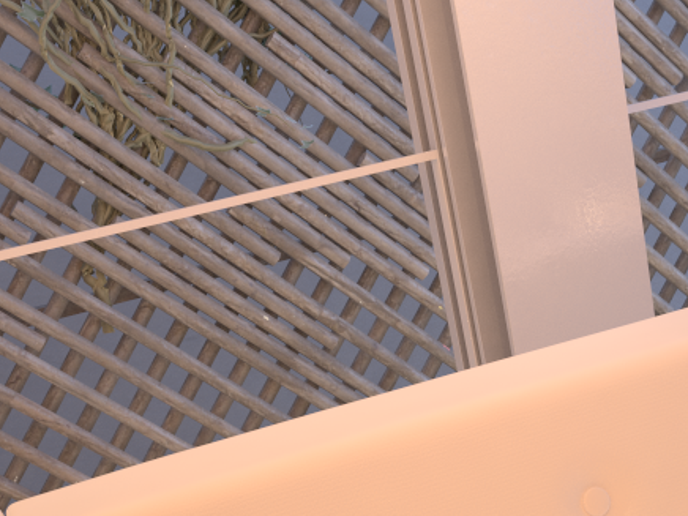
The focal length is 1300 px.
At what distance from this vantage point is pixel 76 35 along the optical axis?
2670mm

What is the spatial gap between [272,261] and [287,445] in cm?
199

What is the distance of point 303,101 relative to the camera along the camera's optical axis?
2.90m

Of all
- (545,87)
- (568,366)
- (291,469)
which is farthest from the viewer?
(545,87)

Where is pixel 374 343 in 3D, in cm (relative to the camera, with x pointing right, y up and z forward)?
(7, -19, 290)

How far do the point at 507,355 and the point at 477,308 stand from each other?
0.19 ft

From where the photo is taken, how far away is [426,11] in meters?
1.28

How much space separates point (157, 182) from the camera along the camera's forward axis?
2.71 m

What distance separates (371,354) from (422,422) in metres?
2.08

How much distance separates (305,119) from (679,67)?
138 centimetres

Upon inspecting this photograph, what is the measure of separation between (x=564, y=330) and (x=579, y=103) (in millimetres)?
197

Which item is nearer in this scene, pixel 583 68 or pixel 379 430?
pixel 379 430

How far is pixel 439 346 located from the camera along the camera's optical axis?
2955mm

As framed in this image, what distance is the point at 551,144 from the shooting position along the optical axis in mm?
1229

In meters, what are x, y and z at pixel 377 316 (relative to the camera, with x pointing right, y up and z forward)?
(0.07, -0.13, 2.91)

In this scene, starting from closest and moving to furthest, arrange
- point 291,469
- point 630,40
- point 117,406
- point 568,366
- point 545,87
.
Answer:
point 291,469, point 568,366, point 545,87, point 117,406, point 630,40

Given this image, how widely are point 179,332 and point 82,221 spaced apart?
0.29 m

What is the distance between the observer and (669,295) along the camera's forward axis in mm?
3273

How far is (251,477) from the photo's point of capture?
779 millimetres

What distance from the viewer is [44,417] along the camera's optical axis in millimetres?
2607

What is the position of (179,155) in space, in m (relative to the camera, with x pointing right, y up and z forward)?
(-0.33, 0.18, 2.79)

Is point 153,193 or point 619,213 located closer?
point 619,213

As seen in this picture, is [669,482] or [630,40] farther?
[630,40]
